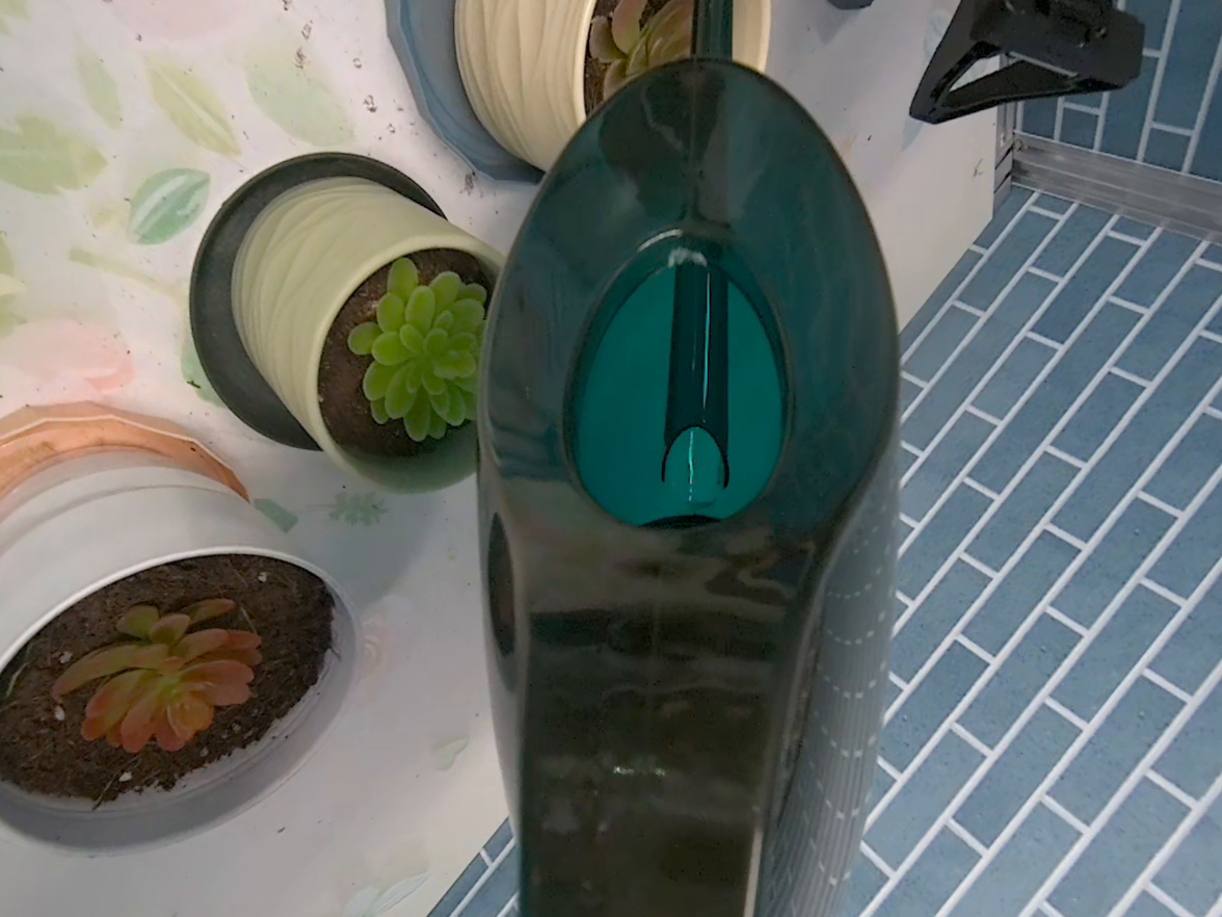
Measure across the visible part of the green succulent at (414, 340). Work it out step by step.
Actual span ≈ 5.6 cm
Edge pixels: (407, 429), (420, 284)
Apparent span = √((420 − 407)² + (429 − 284)²) = 146 px
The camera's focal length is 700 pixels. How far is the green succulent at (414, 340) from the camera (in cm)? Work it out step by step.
Distance from the camera = focal length × actual span / apparent span = 700 × 5.6 / 146 = 26.8 cm
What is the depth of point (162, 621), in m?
0.254
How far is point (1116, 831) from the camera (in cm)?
53.8
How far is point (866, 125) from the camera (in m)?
0.545
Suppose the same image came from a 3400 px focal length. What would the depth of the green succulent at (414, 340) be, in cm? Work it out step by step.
Distance from the camera = focal length × actual span / apparent span = 3400 × 5.6 / 146 = 130.4 cm
